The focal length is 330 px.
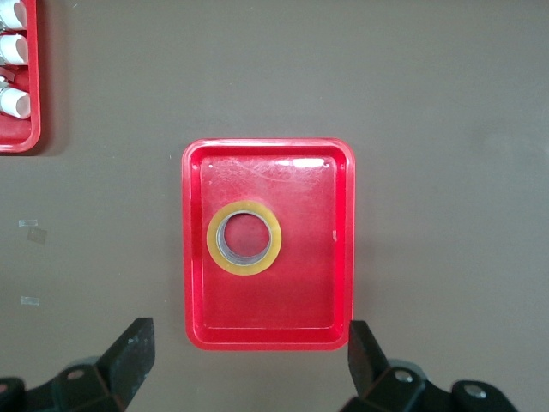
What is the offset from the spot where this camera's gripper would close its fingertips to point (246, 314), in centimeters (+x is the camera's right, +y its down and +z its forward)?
(-3.9, 11.9, 39.1)

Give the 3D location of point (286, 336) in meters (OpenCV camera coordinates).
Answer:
(0.017, 0.210, 0.540)

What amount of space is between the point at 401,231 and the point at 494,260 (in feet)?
0.54

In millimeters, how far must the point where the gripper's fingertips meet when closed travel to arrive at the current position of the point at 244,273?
339

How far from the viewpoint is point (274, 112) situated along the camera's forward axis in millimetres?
532

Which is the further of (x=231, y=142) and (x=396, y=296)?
(x=396, y=296)

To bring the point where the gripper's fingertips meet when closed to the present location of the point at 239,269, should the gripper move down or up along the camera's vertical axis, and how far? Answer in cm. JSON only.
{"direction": "down", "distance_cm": 3.3}

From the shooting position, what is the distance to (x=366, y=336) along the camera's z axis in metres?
0.13

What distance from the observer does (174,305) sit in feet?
1.82

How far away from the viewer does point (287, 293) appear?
0.55m

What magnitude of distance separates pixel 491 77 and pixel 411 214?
0.25 metres

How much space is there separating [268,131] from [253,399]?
0.45m

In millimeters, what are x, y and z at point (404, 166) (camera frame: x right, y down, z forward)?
(207, -65, 536)

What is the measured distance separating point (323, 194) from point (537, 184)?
13.77 inches

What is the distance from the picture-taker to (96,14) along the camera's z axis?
0.52 metres

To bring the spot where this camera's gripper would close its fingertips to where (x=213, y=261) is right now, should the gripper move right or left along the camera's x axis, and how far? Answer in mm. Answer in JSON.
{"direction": "left", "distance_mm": 94}

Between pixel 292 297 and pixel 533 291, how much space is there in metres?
0.40

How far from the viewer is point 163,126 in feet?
1.75

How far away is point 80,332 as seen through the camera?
0.56m

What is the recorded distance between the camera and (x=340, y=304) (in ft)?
1.78

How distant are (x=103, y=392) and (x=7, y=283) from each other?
0.61 meters

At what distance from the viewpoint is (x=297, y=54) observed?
1.724 ft

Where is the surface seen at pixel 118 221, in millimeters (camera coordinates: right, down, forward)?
(-261, 23, 546)
